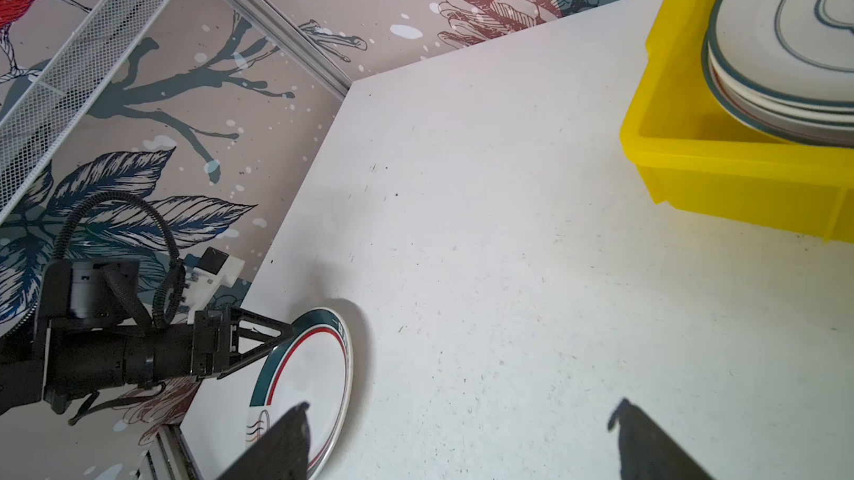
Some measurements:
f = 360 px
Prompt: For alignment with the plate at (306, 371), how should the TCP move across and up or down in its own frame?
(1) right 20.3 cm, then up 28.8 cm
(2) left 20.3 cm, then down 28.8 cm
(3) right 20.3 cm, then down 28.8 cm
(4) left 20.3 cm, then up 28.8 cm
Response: 2

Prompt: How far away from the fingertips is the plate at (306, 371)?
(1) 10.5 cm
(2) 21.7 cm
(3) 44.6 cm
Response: 3

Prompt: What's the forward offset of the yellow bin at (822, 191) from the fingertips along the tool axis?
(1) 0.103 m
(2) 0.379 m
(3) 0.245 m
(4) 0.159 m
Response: 1

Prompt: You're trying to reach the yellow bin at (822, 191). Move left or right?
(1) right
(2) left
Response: 1

